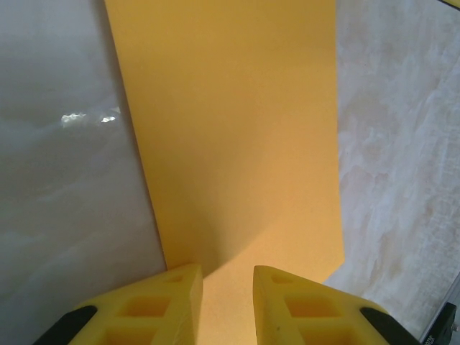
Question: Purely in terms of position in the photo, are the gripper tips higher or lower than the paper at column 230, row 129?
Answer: Lower.

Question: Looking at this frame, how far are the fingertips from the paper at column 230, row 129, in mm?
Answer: Roughly 49 millimeters.

